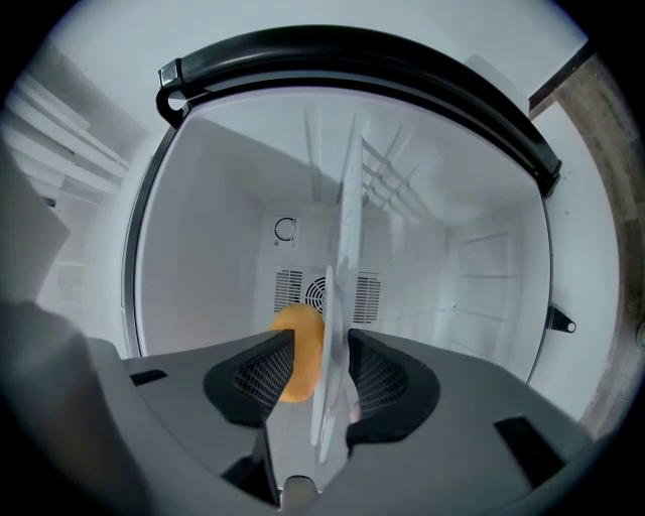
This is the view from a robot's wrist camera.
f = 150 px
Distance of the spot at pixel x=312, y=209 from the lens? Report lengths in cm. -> 27.4
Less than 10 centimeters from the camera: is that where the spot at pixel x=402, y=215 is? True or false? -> false
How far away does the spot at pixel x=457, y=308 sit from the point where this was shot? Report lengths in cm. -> 21.8
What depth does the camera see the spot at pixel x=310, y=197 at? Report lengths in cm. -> 24.0
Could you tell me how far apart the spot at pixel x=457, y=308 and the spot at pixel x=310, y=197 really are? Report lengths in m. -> 0.330
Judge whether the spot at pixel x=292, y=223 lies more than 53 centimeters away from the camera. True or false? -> false
